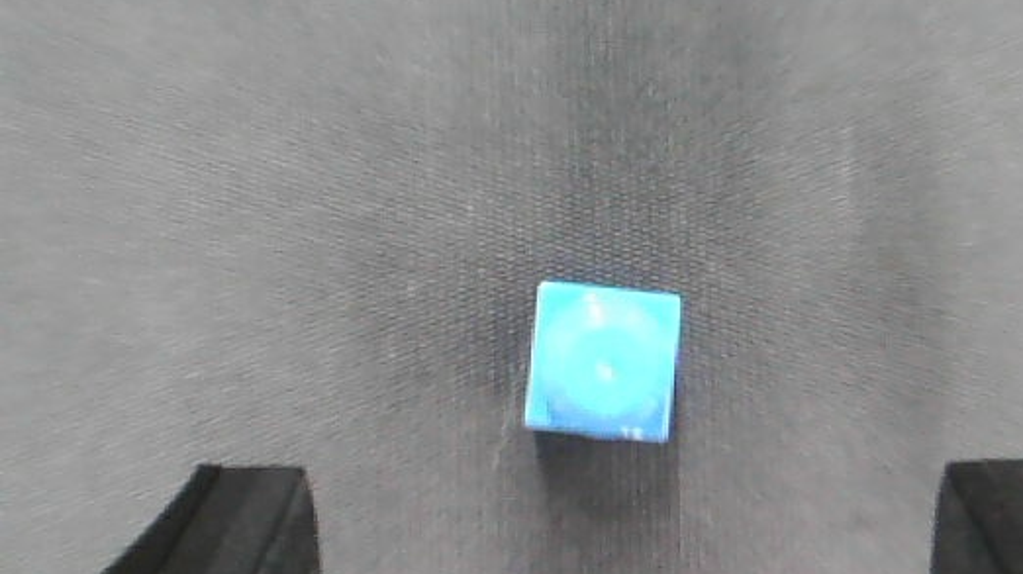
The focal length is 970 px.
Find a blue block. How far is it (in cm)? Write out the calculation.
Pixel: (602, 341)
Opposite edges: (595, 437), (610, 289)
Apparent span = √((610 − 595)² + (437 − 289)²) = 149 px
True span ≈ 3.3 cm
Depth = focal length × true span ÷ apparent span = 970 × 3.3 ÷ 149 = 21.5 cm
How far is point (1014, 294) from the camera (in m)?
0.267
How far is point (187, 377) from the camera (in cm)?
25.1
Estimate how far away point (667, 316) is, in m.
0.218
